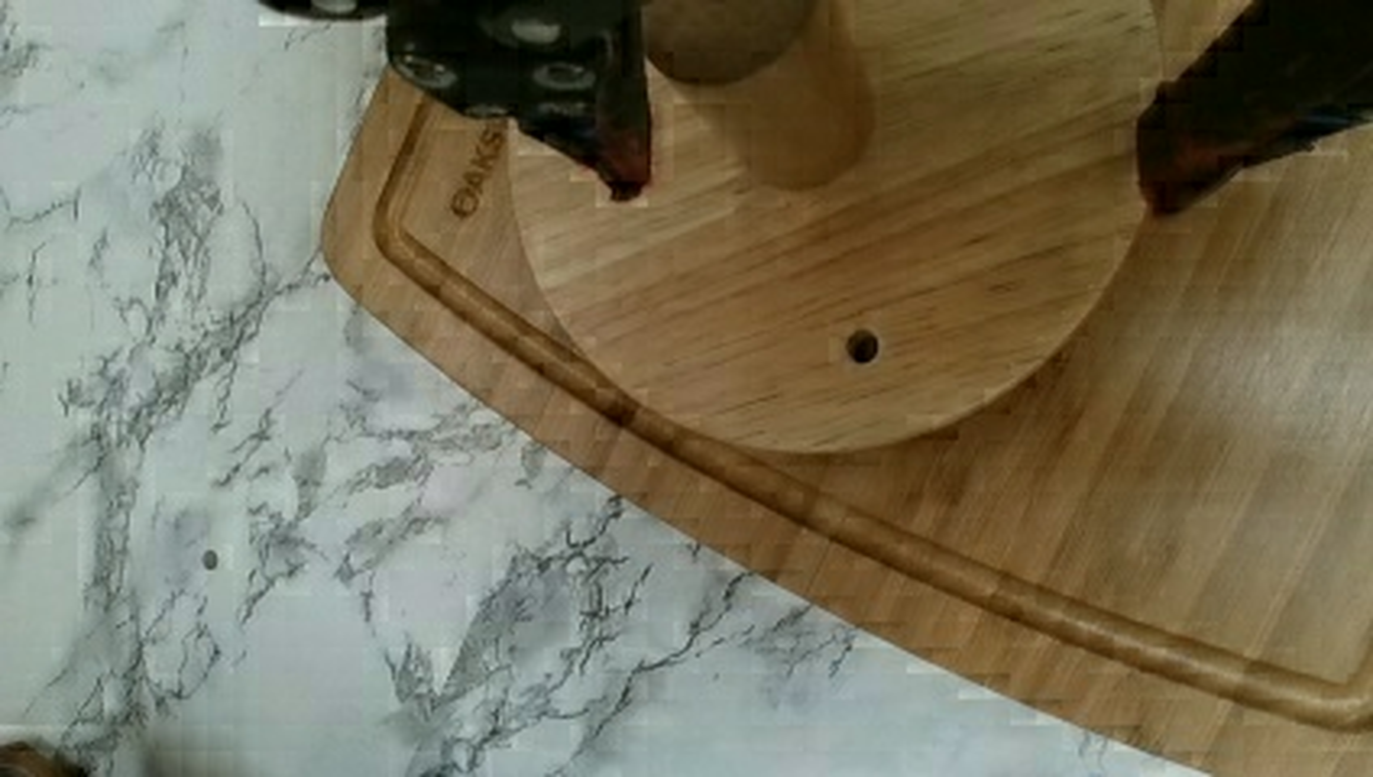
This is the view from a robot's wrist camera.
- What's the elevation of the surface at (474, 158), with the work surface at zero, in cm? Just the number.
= 1.8
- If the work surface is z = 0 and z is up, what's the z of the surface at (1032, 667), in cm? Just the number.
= 1.5
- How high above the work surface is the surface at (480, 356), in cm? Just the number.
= 1.9
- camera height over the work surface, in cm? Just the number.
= 25.0
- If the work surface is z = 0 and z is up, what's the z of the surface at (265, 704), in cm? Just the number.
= 0.0
